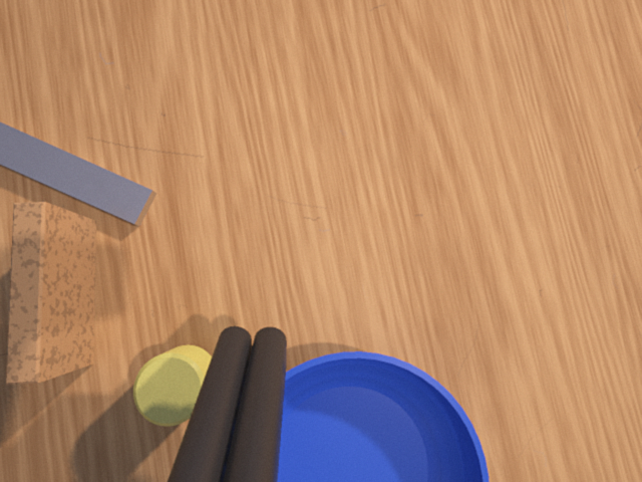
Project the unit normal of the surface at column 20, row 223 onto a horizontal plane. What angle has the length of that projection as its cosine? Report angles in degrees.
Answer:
90 degrees
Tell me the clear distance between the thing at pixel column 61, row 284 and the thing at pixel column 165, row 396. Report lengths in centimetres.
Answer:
3 cm
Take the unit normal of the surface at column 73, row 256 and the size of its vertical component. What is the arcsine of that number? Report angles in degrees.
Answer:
0 degrees
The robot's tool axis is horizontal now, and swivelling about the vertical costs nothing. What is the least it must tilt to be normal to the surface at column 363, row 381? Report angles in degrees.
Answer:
51 degrees
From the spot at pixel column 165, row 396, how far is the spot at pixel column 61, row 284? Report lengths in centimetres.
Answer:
6 cm
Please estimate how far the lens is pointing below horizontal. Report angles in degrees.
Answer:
81 degrees
